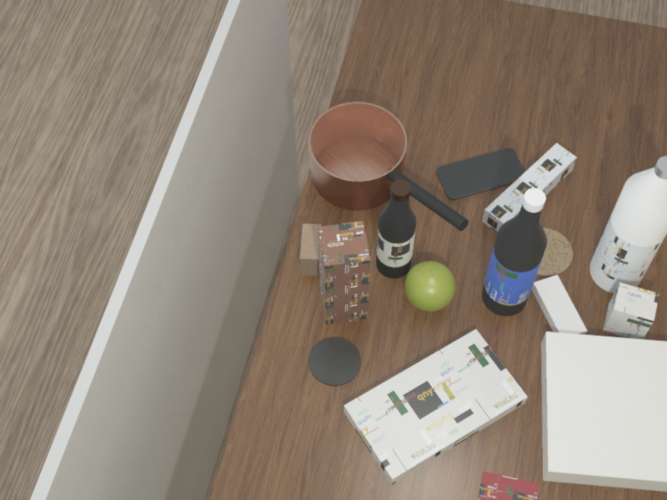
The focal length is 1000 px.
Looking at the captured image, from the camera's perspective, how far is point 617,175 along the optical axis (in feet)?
5.908

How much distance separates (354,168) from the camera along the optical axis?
1805 millimetres

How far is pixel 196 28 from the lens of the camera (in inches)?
123.51

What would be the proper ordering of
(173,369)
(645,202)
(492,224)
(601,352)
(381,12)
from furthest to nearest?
(381,12)
(173,369)
(492,224)
(601,352)
(645,202)

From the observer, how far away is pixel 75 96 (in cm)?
300.2

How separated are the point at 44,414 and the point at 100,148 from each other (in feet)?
2.682

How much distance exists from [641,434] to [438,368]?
0.319 metres

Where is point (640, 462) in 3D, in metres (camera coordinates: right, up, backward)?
(0.456, -0.315, -1.484)

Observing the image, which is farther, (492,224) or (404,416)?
(492,224)

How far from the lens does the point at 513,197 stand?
1729 millimetres

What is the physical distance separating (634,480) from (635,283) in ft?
1.127

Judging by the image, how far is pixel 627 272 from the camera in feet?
5.307

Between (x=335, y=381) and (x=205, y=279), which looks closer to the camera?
(x=335, y=381)

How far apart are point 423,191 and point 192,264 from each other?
1.538 ft

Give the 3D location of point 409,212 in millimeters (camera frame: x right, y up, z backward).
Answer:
(119, 59, -1560)

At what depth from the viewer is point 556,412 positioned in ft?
5.000

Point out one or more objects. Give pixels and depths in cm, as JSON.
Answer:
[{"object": "coaster", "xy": [334, 361], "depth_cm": 161.4}, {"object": "bottle", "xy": [516, 258], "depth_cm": 149.8}]

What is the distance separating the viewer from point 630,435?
59.27 inches
